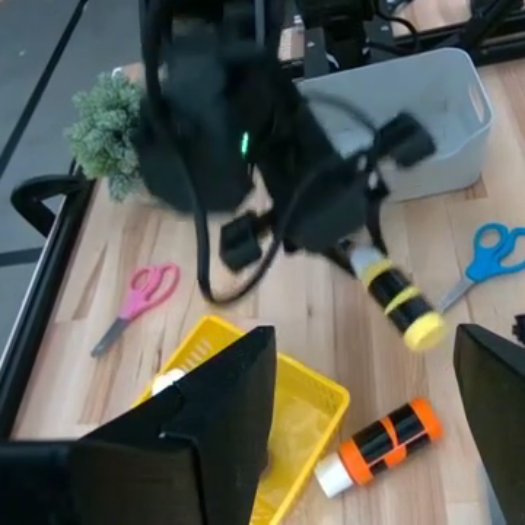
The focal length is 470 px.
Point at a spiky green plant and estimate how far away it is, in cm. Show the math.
Pixel: (101, 131)
Opposite edges: (103, 176), (104, 73)
Apparent size = √((104 - 103)² + (176 - 73)²) = 103 px
Actual size ≈ 11.3 cm
Depth = focal length × actual size / apparent size = 470 × 11.3 / 103 = 51.6 cm
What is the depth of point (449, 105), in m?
0.546
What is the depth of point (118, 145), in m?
0.490
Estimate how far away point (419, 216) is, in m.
0.492
